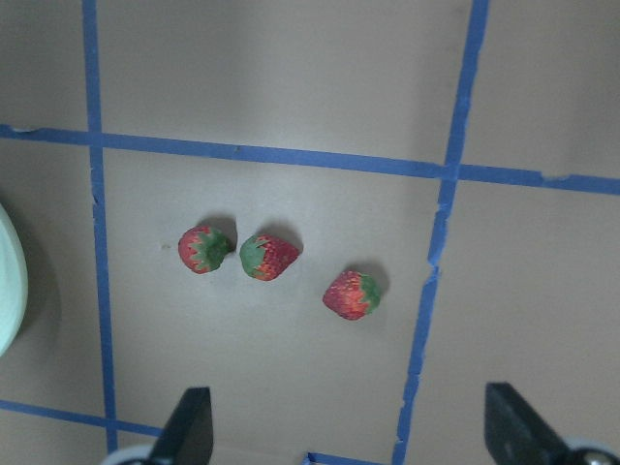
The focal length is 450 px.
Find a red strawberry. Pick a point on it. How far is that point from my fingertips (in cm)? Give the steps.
Where the fingertips would meet: pixel (345, 396), depth ≈ 16.0 cm
Red strawberry: pixel (354, 294), depth ≈ 28.3 cm
Forward = object depth − fingertip depth = 28.3 − 16.0 = 12.3 cm
Right of the fingertips ≈ 1.5 cm
Down from the fingertips ≈ -1.9 cm
Distance = √(forward² + right² + down²) = √(12.3² + 1.5² + (-1.9)²) = 12.5 cm
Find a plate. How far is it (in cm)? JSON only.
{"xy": [14, 276], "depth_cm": 32.9}
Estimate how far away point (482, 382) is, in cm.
32.0
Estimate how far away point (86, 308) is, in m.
0.34
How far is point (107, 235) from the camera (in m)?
0.33
